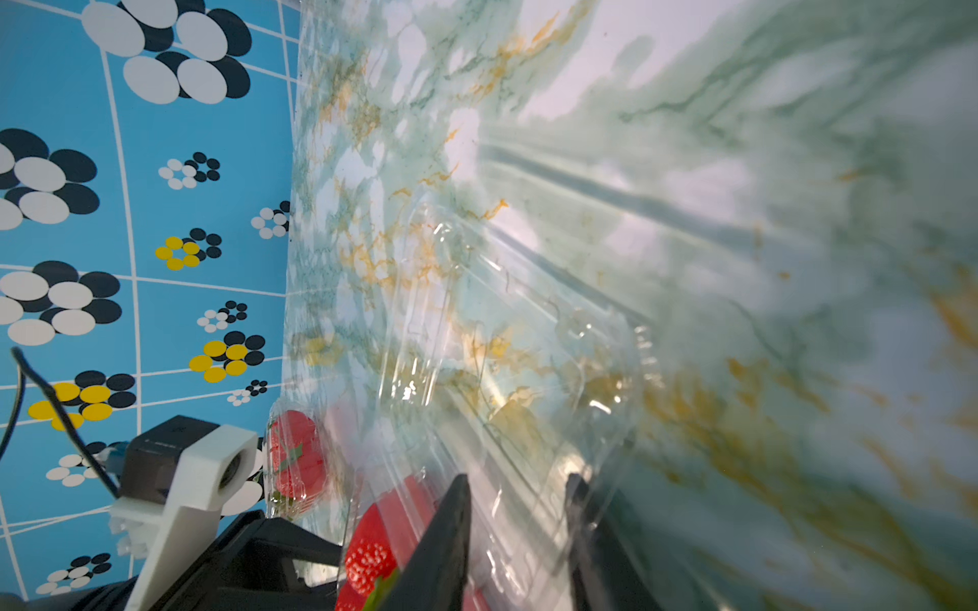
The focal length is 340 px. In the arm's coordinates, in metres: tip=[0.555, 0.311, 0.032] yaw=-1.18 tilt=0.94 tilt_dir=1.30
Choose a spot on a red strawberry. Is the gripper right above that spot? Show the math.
Red strawberry: pixel (372, 563)
Spot straight below the gripper: (534, 482)
Gap right in the image: about -0.071 m
Gap up in the image: about -0.047 m
Image right, in the arm's axes = (cos(yaw), sin(yaw)) = (cos(-1.18), sin(-1.18)) = (0.381, -0.925)
Image up, in the arm's axes = (-sin(yaw), cos(yaw)) = (0.925, 0.381)
Move = gap right * image right + gap up * image up = -0.071 * (0.381, -0.925) + (-0.047) * (0.925, 0.381) = (-0.071, 0.048) m
Target = tip + move = (0.555, 0.311) + (-0.071, 0.048) = (0.484, 0.359) m
Length of the move = sqrt((-0.071)^2 + 0.048^2) = 0.086 m
Lined up (within 0.02 m)? 0.086 >= 0.02, so no
